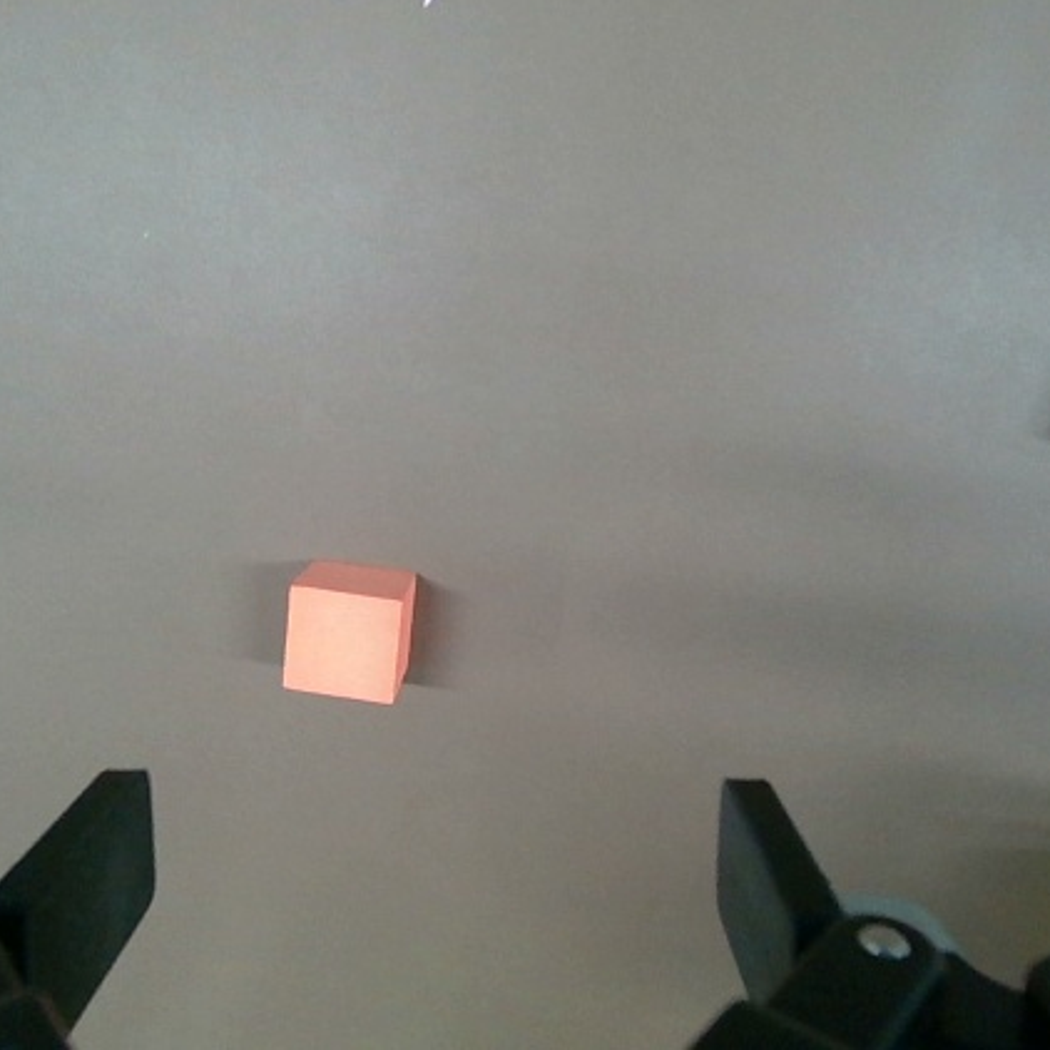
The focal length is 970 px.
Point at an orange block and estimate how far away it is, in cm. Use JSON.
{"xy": [349, 615], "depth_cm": 52.4}
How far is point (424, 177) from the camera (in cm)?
54.6
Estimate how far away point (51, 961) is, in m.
0.118
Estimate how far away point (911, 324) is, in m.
0.547
